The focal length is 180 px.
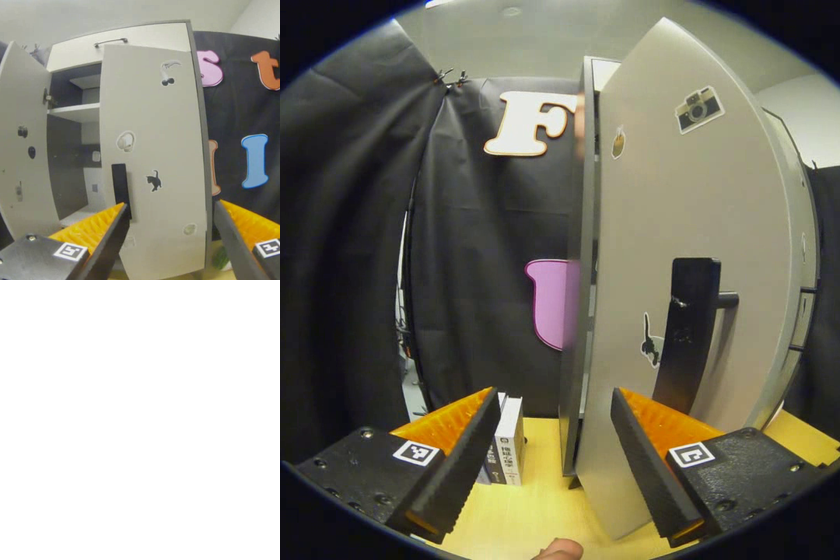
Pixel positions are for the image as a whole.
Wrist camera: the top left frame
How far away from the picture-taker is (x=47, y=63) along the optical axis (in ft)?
1.90

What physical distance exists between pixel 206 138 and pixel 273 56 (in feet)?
2.97

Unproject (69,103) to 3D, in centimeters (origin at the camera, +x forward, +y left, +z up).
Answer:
(70.2, 30.4, 16.6)

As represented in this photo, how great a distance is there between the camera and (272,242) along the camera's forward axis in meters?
0.06

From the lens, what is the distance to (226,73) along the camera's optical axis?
0.80 metres

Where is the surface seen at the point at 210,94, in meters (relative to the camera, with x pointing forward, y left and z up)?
(0.799, -0.339, 0.254)

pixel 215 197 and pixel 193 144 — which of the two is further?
pixel 215 197

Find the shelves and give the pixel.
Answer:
[79,111]

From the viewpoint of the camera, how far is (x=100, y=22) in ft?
6.31

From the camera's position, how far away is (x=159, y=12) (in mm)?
1804

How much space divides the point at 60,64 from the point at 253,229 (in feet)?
2.36

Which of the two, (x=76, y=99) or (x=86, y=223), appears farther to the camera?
(x=76, y=99)

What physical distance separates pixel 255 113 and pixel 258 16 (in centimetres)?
162.7

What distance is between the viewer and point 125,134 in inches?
16.90

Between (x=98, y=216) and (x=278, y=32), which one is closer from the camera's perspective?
(x=98, y=216)

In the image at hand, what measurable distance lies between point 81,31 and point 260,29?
2339mm

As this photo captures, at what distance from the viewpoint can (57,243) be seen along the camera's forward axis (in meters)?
0.08

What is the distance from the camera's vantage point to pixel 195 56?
48.0 cm
